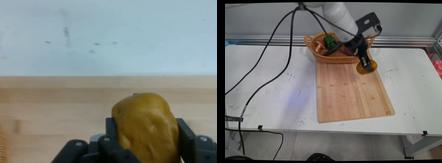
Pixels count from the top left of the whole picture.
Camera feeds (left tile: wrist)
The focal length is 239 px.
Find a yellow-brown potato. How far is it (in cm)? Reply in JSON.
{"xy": [147, 128], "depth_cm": 15.3}
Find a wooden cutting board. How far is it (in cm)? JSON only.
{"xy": [57, 111], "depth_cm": 37.0}
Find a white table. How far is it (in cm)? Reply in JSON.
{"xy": [104, 31], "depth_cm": 41.3}
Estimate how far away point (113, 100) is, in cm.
37.1
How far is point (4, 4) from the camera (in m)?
0.442
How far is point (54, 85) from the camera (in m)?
0.385
